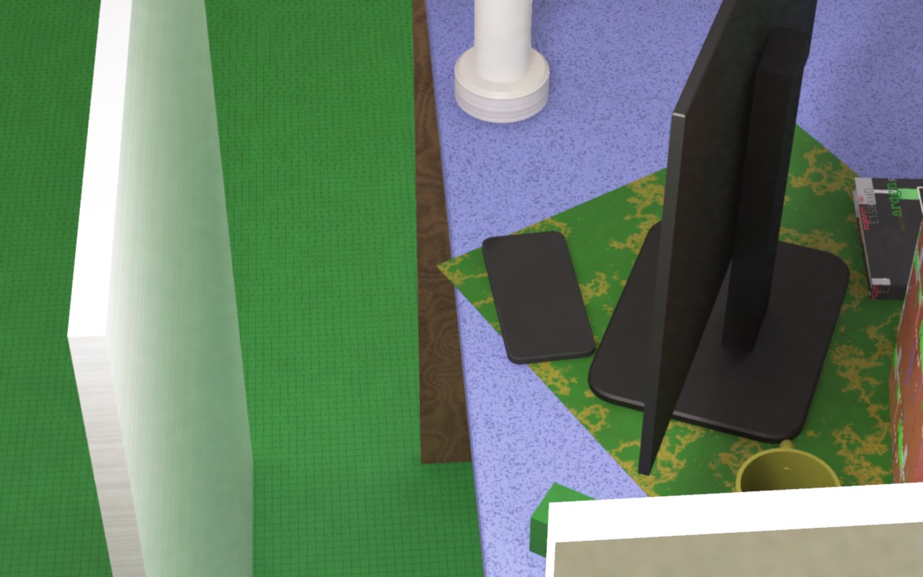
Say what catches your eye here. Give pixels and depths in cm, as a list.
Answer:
- phone [537,298]: 160.7 cm

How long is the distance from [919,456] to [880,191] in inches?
15.18

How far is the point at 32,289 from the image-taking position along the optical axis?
2718mm

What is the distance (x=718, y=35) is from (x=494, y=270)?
47.3 centimetres

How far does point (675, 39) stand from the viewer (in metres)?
1.876

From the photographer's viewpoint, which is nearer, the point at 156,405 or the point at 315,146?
the point at 156,405

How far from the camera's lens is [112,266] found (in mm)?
1132

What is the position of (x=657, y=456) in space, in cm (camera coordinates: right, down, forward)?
(14.7, 12.6, 149.5)

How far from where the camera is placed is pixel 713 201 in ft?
4.394

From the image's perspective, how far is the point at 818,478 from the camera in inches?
53.44

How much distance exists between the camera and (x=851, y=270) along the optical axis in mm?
1644

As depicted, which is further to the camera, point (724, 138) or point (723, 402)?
point (723, 402)

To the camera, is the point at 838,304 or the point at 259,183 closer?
the point at 838,304

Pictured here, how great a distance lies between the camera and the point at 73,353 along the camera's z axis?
1089 millimetres

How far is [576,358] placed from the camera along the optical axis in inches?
61.69

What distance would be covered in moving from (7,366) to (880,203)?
1.340 meters

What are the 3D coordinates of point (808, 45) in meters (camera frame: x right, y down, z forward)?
(0.292, -0.204, 1.679)

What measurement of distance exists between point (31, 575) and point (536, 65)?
0.976m
